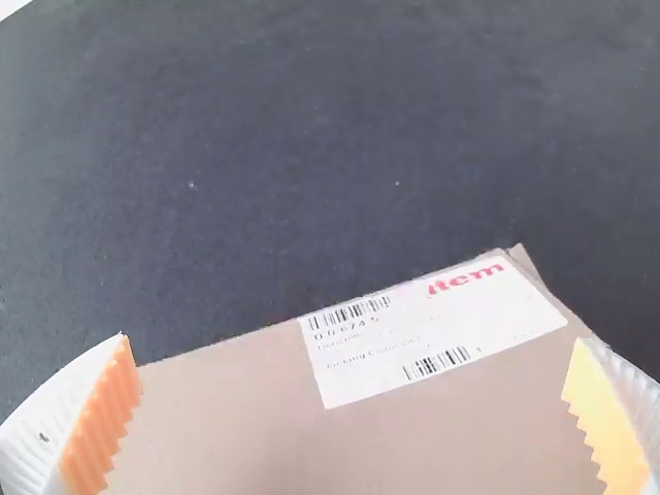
As for the surface at 369,23 and the surface at 499,118, the farther away is the surface at 369,23.
Between the surface at 59,177 and the surface at 423,298, the one more in the foreground is the surface at 423,298.
The surface at 26,222 is at a depth of 12.4 in.
